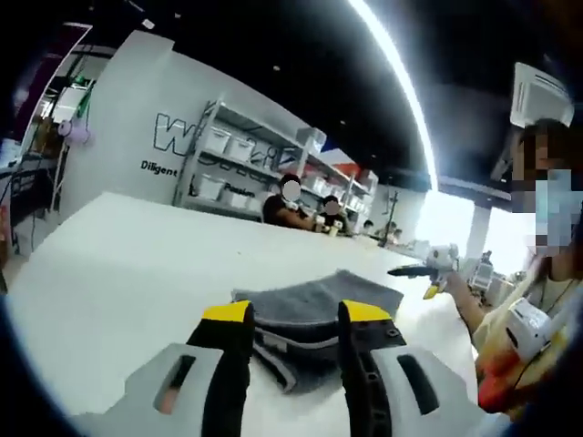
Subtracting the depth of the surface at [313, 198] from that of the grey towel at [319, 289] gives -3.84 meters.
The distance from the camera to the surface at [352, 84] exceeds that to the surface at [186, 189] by 0.32 meters.
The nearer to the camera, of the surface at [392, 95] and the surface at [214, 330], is the surface at [214, 330].
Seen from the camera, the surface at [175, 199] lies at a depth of 2.22 meters.
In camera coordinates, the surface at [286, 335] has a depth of 0.16 meters.
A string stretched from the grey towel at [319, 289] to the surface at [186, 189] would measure 1.94 meters.
